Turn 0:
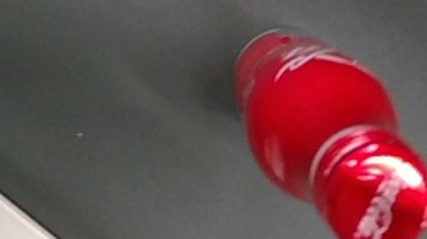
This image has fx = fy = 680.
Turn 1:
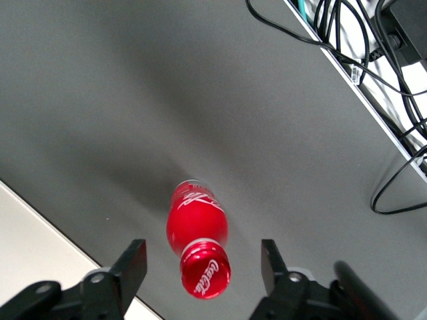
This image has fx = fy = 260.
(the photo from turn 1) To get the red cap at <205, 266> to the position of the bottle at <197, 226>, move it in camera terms 0.7 cm left, 1.0 cm up and 4.3 cm forward.
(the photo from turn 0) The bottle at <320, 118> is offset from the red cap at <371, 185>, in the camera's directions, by 1.0 cm left, 1.1 cm up and 4.1 cm forward.
